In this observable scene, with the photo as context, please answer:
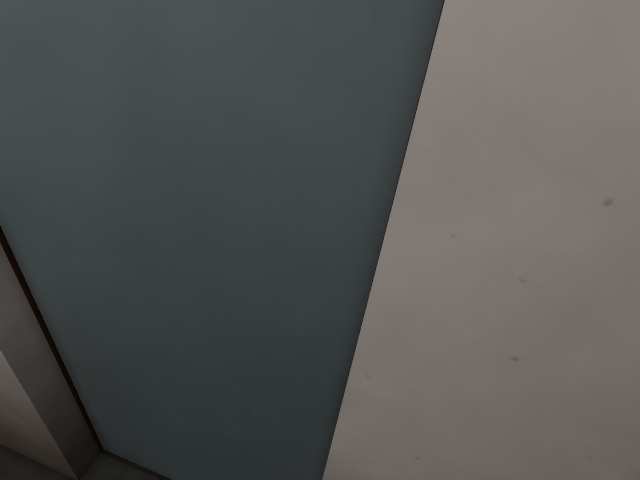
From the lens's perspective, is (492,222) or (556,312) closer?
(492,222)

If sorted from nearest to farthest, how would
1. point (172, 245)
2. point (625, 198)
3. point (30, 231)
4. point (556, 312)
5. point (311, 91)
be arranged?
point (625, 198) → point (556, 312) → point (311, 91) → point (172, 245) → point (30, 231)

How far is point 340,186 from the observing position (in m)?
0.514

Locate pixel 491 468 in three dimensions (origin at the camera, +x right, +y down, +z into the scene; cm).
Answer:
(25.5, 33.9, 55.9)

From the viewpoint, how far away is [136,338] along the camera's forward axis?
90.1 cm

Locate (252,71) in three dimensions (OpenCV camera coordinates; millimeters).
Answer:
(-84, -209, 467)

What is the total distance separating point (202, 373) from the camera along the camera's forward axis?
0.892 meters

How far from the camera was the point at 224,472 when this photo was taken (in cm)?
116.9

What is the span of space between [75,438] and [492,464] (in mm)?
1316

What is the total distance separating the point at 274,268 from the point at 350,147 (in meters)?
0.255

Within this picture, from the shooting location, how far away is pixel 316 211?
548 mm

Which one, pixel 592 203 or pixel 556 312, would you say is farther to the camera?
pixel 556 312

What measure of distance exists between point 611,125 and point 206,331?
74.2 centimetres

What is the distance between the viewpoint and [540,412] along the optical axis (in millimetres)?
468

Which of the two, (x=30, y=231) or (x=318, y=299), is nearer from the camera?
(x=318, y=299)

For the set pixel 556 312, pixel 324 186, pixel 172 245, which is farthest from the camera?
pixel 172 245

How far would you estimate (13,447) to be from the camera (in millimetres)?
1362

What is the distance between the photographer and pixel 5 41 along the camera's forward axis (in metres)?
0.559

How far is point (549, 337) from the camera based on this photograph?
40.6cm

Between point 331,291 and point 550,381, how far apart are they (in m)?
0.320

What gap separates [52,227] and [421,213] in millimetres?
757

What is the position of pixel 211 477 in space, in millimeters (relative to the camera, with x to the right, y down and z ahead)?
(-353, 772, 1224)

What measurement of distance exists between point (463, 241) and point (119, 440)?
56.38 inches
